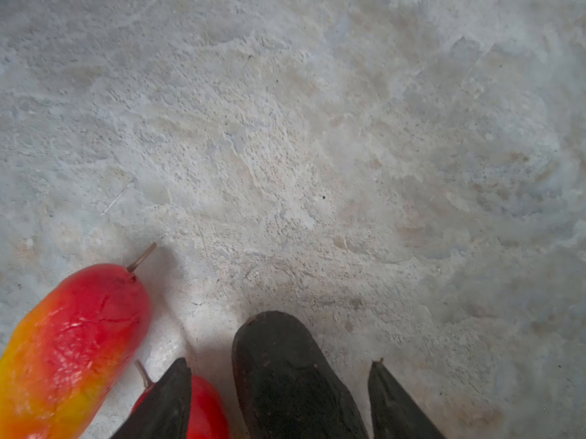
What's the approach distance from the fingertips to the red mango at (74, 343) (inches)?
0.4 inches.
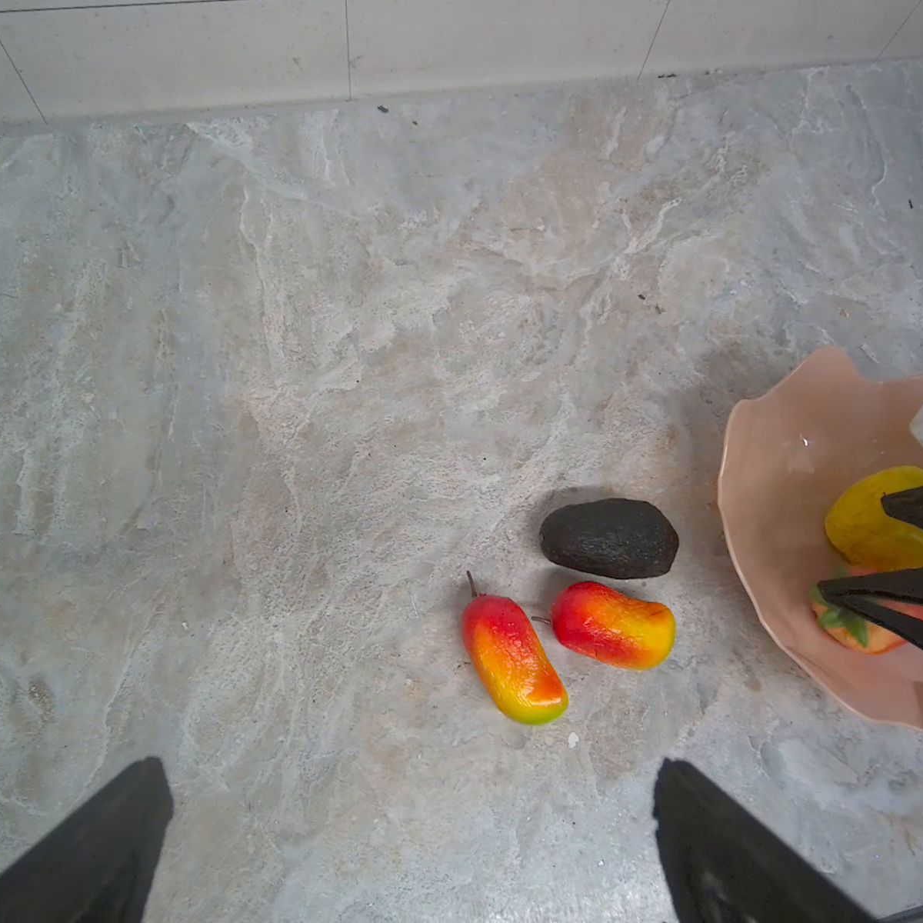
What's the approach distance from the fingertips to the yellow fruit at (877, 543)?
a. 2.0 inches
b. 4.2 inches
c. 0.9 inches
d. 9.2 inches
d
